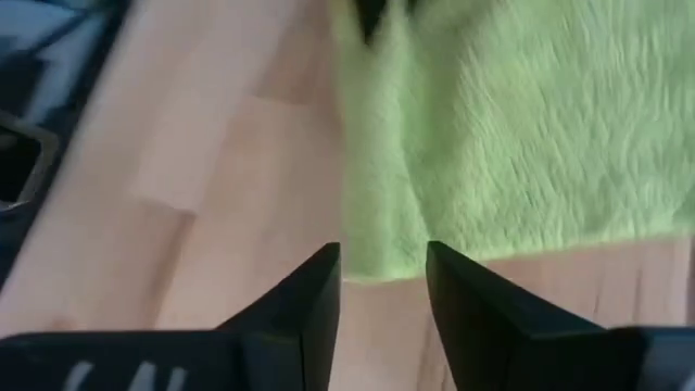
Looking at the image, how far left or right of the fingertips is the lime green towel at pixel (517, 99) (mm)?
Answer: 68 right
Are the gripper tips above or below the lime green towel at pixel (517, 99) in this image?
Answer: Below
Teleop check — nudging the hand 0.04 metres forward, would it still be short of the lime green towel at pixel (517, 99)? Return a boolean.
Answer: True
